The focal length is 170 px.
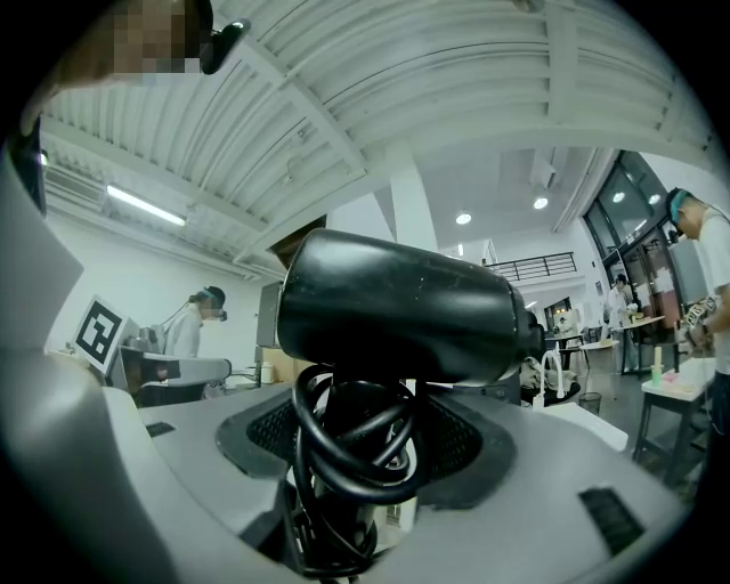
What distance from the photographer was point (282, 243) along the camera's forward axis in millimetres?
2432

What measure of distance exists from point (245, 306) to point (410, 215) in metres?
3.474

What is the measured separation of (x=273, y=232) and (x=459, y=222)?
5.553 metres

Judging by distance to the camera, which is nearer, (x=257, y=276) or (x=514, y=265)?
(x=257, y=276)

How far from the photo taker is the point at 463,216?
4794 millimetres

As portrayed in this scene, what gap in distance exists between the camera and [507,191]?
3.540 m

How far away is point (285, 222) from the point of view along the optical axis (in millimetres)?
1877

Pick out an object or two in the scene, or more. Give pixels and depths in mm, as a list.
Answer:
- hair dryer [399,307]: 77 mm

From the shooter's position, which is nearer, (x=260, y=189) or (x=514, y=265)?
(x=260, y=189)

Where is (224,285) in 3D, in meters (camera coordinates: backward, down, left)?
(-2.691, -0.178, 2.688)

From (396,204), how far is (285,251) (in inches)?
82.11

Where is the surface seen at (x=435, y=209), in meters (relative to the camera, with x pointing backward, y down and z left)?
(-4.710, -2.617, -2.084)

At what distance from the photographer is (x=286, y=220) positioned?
183.8 cm

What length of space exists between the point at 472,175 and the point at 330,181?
3.927 m

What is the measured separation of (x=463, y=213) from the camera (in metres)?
4.703

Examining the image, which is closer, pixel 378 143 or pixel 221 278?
pixel 378 143

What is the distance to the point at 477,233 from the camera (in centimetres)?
545.2

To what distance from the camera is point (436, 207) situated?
4621 mm
